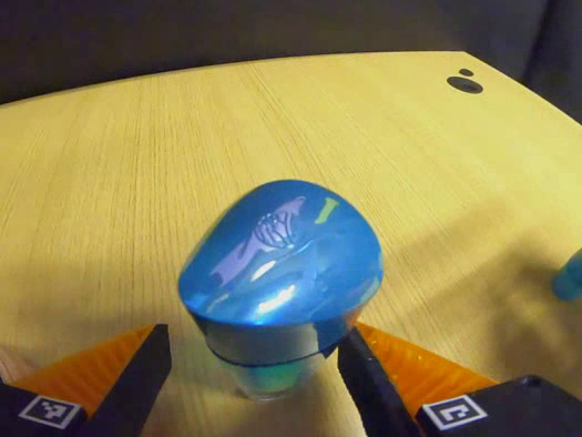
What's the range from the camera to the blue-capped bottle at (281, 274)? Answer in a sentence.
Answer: The blue-capped bottle at (281, 274) sits about 7.7 centimetres away.
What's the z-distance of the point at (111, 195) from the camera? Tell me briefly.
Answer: 26.2 centimetres or so.
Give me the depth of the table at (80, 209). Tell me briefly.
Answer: About 24.9 centimetres from the camera.
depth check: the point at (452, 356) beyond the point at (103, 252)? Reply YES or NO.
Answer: NO
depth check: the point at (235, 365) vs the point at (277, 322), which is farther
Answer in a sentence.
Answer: The farther one is the point at (235, 365).
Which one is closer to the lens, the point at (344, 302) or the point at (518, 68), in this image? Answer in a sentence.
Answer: Pretty sure it's the point at (344, 302).
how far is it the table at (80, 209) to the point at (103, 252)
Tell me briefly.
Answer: 5.5 centimetres or so.
